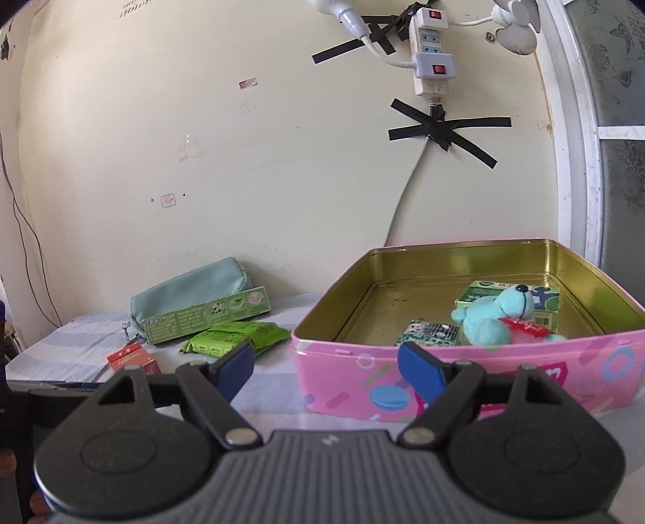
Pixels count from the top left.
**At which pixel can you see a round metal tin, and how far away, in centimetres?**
I can't tell, because I don't see any round metal tin.

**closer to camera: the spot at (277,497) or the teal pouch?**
The spot at (277,497).

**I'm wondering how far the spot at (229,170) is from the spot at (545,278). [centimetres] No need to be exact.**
Approximately 55 cm.

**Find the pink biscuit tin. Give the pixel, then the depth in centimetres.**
(347,383), 21 cm

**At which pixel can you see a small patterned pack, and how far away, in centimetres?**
(429,333), 28 cm

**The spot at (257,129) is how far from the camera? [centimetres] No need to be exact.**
Approximately 45 cm.

